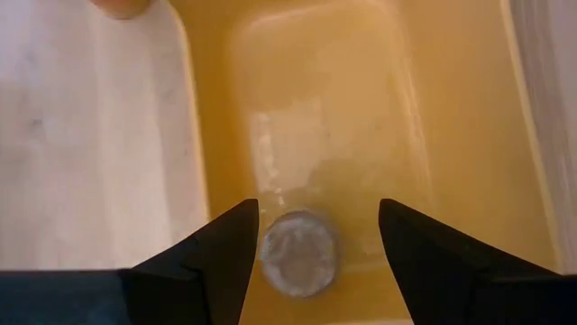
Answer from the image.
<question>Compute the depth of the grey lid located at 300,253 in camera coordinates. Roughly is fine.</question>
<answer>5 inches or so.</answer>
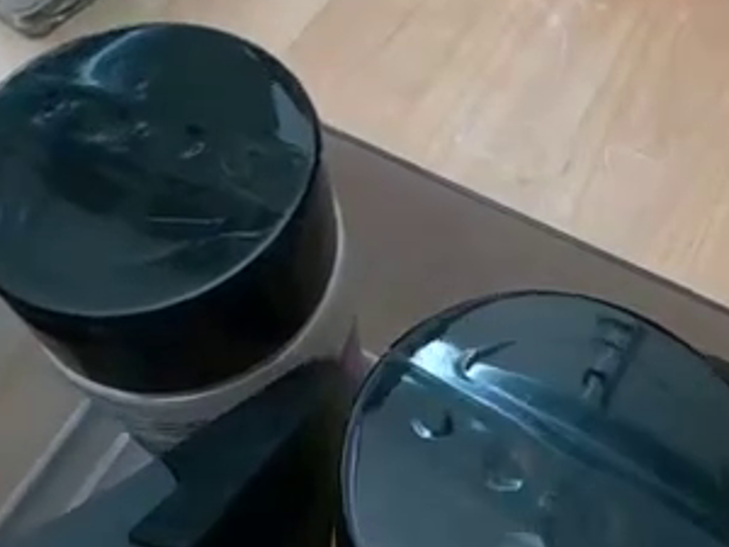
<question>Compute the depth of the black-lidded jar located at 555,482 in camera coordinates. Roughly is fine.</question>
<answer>3 inches or so.</answer>
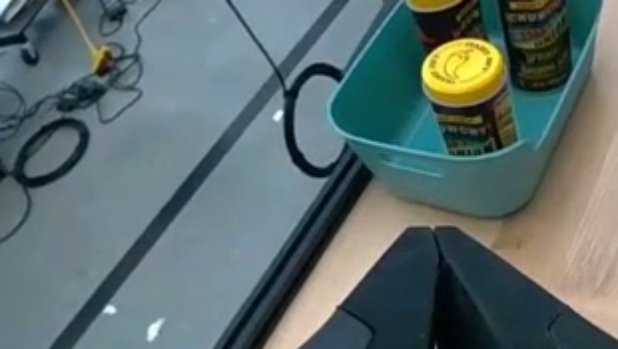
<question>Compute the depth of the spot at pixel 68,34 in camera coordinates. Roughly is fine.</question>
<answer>113 inches or so.</answer>
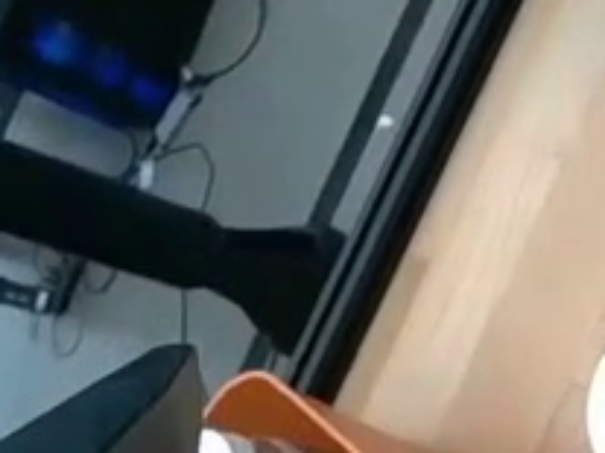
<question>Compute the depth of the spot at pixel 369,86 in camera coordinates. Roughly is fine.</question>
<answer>74 inches or so.</answer>
